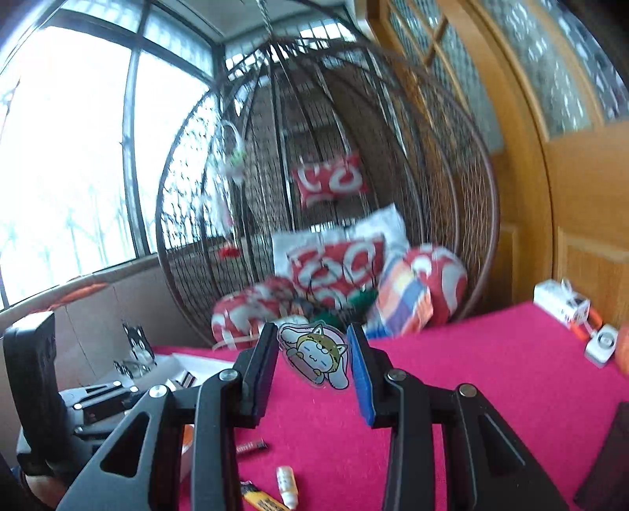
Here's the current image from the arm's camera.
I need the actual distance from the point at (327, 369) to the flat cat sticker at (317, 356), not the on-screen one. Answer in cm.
approx 0.9 cm
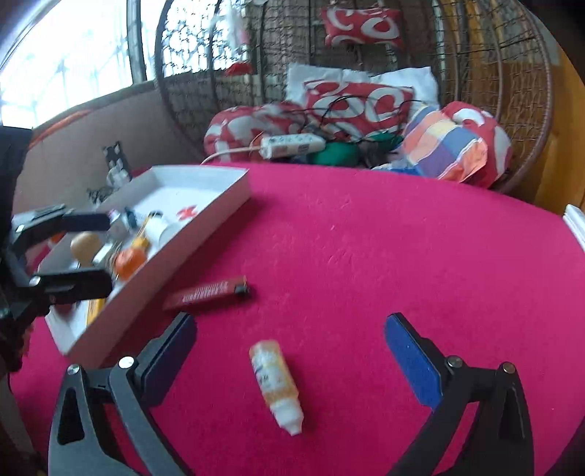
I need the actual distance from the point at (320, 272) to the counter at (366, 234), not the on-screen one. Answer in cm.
approx 6.4 cm
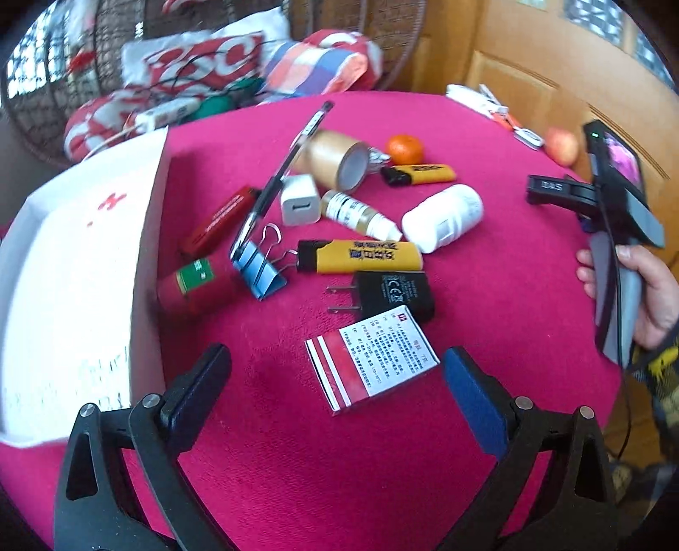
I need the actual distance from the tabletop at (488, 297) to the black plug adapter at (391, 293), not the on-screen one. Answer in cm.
approx 7.9 cm
